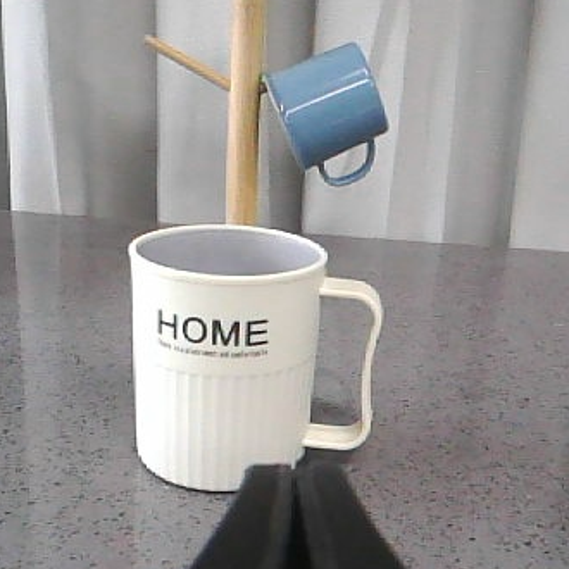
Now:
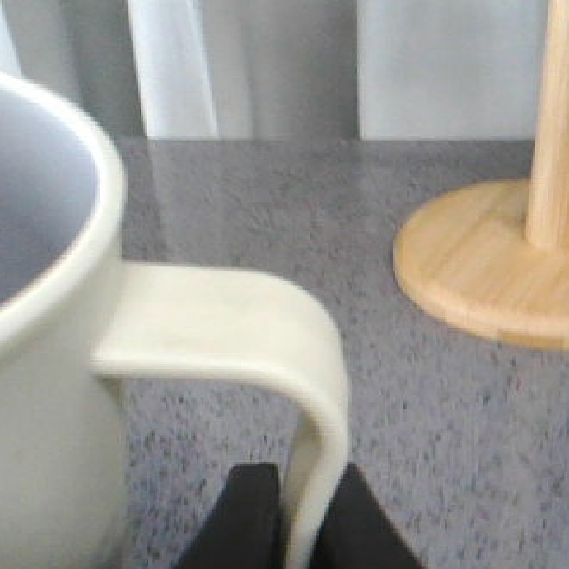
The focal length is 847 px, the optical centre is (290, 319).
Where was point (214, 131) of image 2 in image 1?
[58, 209]
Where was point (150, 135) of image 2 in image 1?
[14, 209]
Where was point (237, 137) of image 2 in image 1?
[74, 214]
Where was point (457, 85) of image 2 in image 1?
[216, 191]
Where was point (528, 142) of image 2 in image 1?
hidden
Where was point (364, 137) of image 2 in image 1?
[159, 220]
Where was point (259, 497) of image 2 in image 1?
on the gripper
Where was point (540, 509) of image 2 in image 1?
hidden
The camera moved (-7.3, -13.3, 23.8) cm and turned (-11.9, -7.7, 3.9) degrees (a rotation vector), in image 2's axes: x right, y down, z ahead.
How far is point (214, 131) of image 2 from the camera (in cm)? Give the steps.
Match in image 1: (58, 209)
Lens distortion: small
Corrected for the turn = (58, 209) rotated by (11.9, 7.7, -3.9) degrees = (156, 41)
Disparity in y = 41 - 131 = -90 px
Pixels from centre = 41 - 319 = -278 px
Depth = (focal length × move down - pixels from centre × move ahead) / disparity = (847 × (-13.3) - (-278) × 23.8) / (-90) = (-11265.1 - (-6616.4)) / (-90) = -4648.7 / (-90) = 51.7 cm
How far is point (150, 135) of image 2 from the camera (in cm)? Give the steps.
Match in image 1: (14, 209)
Lens distortion: small
Corrected for the turn = (14, 209) rotated by (11.9, 7.7, -3.9) degrees = (113, 46)
Disparity in y = 46 - 135 = -89 px
Pixels from centre = 46 - 319 = -273 px
Depth = (focal length × move down - pixels from centre × move ahead) / disparity = (847 × (-13.3) - (-273) × 23.8) / (-89) = (-11265.1 - (-6497.4)) / (-89) = -4767.7 / (-89) = 53.6 cm
